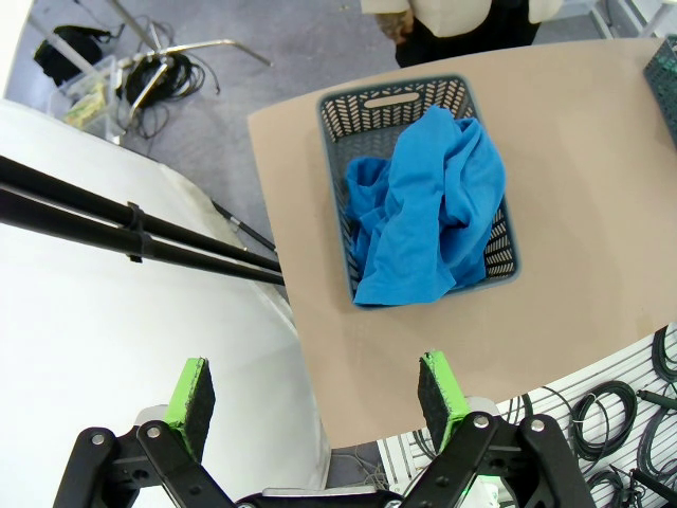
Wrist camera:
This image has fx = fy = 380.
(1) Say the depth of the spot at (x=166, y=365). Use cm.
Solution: 63.1 centimeters.
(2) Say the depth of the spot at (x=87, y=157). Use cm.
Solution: 101.5 centimeters.
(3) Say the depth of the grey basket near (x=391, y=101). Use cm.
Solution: 54.3 centimeters.
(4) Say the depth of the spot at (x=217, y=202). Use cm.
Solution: 159.4 centimeters.
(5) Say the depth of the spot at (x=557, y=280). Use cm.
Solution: 55.8 centimeters.
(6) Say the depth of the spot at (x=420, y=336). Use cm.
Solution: 57.5 centimeters.
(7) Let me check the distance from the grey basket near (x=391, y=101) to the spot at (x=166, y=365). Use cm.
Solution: 59.0 centimeters.
